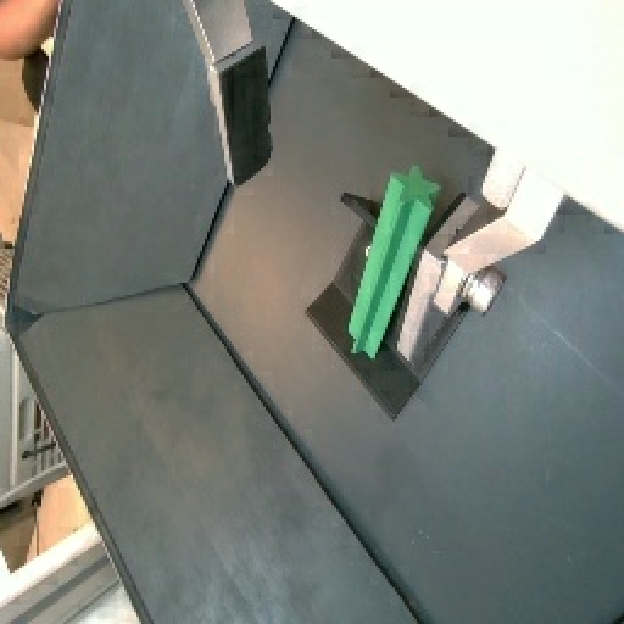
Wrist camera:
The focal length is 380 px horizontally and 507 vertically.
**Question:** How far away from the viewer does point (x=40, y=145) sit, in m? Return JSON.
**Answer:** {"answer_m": 0.443}

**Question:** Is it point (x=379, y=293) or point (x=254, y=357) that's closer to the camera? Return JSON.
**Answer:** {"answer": "point (x=379, y=293)"}

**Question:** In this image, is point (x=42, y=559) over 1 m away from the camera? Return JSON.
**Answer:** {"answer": false}

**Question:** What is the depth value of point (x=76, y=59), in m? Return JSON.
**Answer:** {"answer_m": 0.407}

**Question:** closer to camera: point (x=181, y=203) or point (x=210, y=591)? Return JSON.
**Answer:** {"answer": "point (x=210, y=591)"}

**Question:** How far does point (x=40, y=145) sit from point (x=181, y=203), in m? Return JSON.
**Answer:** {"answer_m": 0.166}

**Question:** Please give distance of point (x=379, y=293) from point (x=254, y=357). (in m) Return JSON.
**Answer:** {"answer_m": 0.210}

